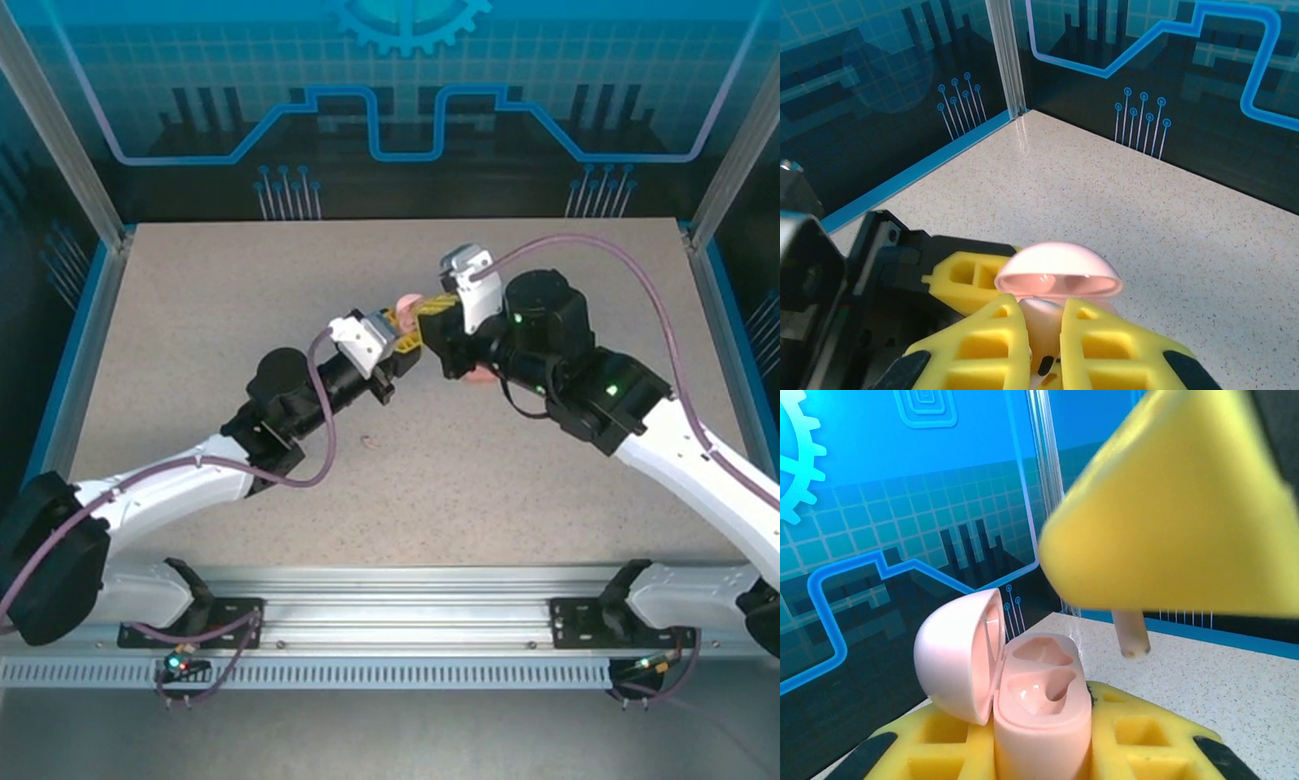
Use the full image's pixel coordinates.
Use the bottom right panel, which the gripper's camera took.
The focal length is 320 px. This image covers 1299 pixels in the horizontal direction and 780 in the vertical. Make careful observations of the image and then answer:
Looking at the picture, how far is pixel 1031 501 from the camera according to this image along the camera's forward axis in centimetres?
77.0

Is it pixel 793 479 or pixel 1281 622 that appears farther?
pixel 1281 622

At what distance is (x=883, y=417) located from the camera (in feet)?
1.67

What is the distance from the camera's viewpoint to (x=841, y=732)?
1.647ft

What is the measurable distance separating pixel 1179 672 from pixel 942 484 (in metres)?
0.55

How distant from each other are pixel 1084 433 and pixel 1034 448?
0.13 m

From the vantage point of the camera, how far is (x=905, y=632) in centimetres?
56.9

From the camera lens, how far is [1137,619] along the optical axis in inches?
2.47

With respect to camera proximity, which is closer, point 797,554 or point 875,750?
point 875,750

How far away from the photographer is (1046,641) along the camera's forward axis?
8.8 centimetres

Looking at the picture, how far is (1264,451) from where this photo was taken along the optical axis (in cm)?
3.5

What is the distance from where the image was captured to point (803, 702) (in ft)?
1.51

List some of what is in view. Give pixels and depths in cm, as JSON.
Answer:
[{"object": "pale pink charging case", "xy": [1044, 695], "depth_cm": 7.0}, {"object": "pale earbud stem", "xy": [1133, 633], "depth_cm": 6.4}]

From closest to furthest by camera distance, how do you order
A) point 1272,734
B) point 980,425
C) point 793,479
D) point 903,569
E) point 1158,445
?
point 1158,445, point 1272,734, point 793,479, point 903,569, point 980,425

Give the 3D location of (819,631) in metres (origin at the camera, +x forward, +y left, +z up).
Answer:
(0.471, 0.330, -0.071)

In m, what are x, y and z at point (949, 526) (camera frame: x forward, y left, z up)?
(0.615, 0.176, 0.114)

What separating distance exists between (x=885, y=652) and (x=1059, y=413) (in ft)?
2.04

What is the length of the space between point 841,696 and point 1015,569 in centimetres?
42.3
